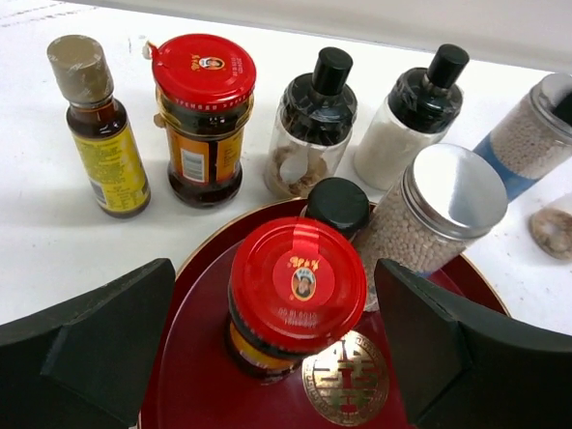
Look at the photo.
Question: Depth of the black-capped bottle @ (337, 202) minus depth of the red-lidded jar @ (297, 282)? (Unit: millimetres)
Answer: approximately 64 mm

Question: What's the z-distance of the surface at (553, 71) from the camera? (Unit: millimetres)
Answer: approximately 603 mm

Question: is the silver-lidded cylinder @ (438, 210) closer than 140 mm to the camera
Answer: no

Question: What's the spatial distance between the silver-lidded cylinder @ (438, 210) and the dark-red plate @ (190, 374)? (Unit: millimetres)
Answer: approximately 203 mm

